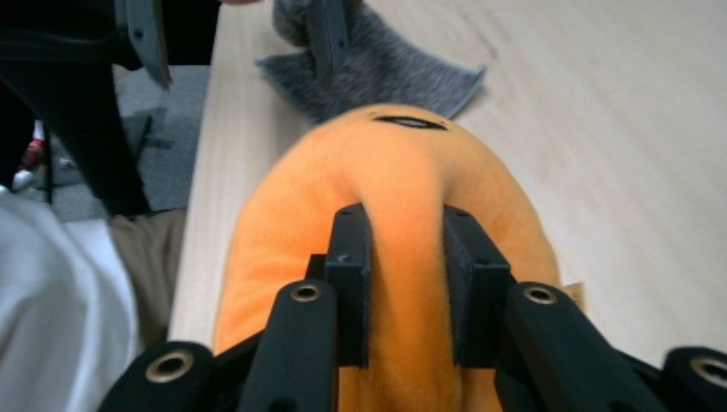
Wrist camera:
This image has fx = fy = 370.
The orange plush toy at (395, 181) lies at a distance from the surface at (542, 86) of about 10.8 inches.
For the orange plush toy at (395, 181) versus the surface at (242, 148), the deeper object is the surface at (242, 148).
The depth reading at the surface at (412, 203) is 3.6 inches.
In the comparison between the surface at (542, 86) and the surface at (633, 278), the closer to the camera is the surface at (633, 278).
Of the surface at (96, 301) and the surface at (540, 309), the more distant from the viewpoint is the surface at (96, 301).
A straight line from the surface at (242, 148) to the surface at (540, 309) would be 10.1 inches long.
